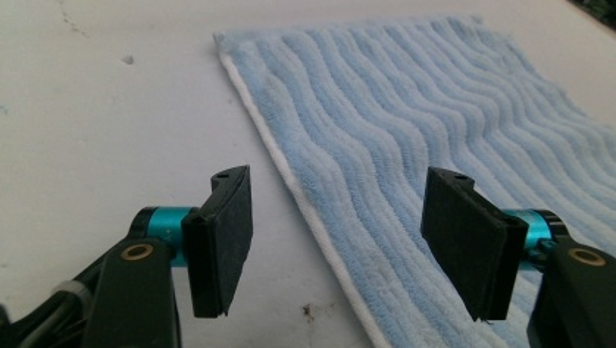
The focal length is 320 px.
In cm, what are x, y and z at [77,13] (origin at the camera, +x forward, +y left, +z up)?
(18.1, 13.2, 9.2)

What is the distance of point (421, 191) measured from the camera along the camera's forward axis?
0.550 ft

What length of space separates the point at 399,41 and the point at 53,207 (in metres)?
0.244

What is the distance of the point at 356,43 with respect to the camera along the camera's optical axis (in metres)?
0.236

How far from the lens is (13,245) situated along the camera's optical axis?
0.357 feet

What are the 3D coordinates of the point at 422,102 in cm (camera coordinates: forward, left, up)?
(21.4, -7.7, 4.8)

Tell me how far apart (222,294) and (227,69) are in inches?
5.73

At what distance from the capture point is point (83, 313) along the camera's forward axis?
0.060 metres

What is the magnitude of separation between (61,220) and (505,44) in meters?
0.358

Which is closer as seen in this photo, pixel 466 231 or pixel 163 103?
pixel 466 231

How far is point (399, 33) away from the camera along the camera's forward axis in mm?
260

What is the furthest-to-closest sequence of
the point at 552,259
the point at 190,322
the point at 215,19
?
the point at 215,19 > the point at 190,322 > the point at 552,259

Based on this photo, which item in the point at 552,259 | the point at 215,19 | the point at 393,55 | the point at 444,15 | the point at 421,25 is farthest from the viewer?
the point at 444,15

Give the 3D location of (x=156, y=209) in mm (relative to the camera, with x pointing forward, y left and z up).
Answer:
(83, 39, -9)

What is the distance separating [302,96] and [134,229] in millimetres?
132

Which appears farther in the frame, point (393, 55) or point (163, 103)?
point (393, 55)

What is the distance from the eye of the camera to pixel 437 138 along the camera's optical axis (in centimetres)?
19.5

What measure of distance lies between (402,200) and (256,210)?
0.241 ft

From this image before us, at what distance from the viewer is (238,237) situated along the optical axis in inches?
3.34

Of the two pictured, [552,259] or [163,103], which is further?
[163,103]

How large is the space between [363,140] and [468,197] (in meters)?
0.102

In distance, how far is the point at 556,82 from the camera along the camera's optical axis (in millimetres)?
279

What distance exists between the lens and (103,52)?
0.556 ft
